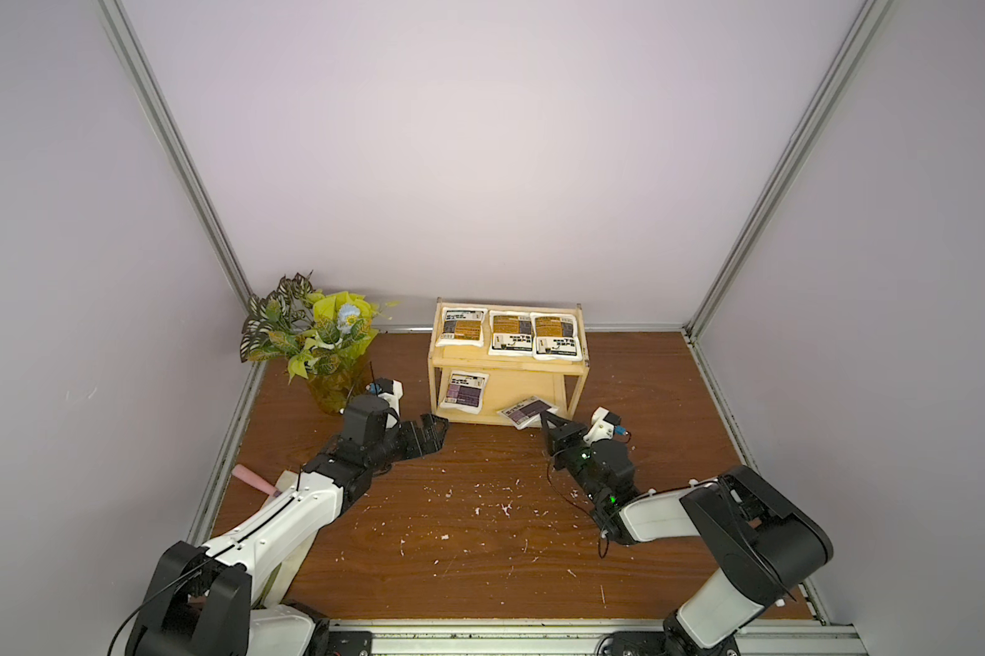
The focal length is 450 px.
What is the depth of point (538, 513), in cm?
91.0
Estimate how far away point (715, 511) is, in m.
0.502
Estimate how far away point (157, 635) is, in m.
0.430
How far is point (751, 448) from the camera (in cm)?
106.0
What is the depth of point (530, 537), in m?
0.883
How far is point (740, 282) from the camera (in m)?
1.096
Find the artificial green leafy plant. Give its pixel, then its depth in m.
(294, 322), 1.025 m
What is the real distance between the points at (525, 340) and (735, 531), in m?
0.522
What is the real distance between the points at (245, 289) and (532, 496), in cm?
85.7
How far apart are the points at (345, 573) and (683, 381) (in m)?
0.906
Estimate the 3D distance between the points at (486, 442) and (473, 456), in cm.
4.9
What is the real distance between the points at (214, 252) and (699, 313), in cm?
122.8
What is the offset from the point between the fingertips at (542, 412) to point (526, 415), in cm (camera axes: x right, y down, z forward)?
-2.9, 0.8, 2.0
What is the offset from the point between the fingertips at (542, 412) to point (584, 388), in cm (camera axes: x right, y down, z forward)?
8.3, -4.9, -0.3
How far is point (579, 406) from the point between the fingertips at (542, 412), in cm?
9.6
